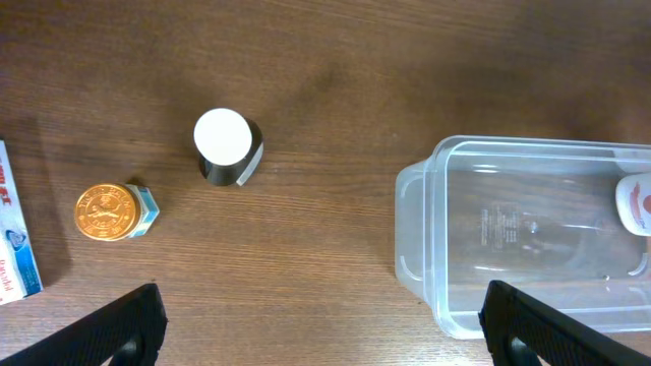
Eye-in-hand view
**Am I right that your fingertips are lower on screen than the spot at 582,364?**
No.

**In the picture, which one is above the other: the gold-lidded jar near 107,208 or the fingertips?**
The gold-lidded jar near 107,208.

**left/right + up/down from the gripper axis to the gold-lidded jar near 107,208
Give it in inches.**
5.8 in to the left, then 1.6 in down.

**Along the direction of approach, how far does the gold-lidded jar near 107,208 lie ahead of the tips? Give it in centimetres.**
11.9 cm.

